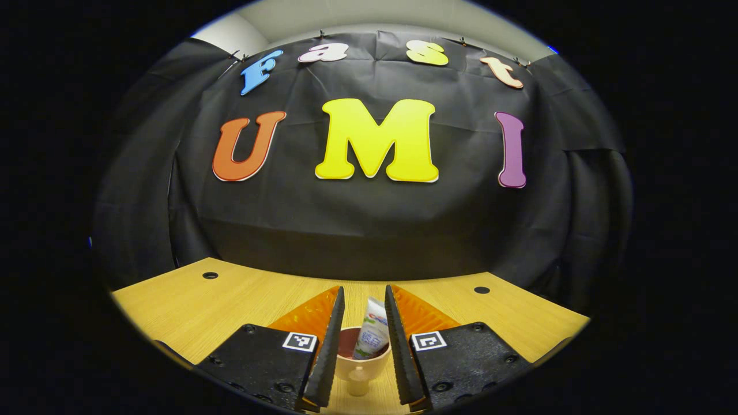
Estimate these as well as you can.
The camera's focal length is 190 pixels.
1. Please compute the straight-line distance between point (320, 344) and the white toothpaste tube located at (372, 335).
128 mm
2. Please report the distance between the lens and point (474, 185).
460 mm
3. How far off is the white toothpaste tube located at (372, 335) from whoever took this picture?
156 mm
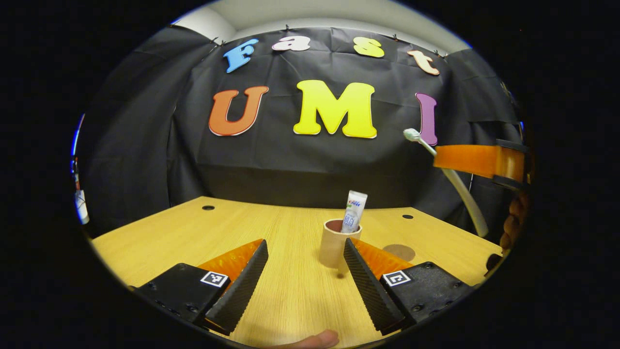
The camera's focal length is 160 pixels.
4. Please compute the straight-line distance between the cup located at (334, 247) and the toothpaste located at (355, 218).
71 mm
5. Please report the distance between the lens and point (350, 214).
271 mm
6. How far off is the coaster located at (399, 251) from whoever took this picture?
293 mm
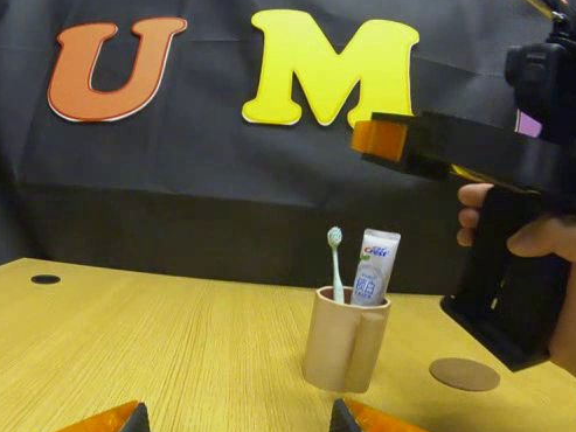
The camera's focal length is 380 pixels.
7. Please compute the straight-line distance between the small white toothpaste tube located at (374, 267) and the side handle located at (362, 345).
87 mm
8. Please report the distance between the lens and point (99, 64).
674 mm
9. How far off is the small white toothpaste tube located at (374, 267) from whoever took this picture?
353 mm
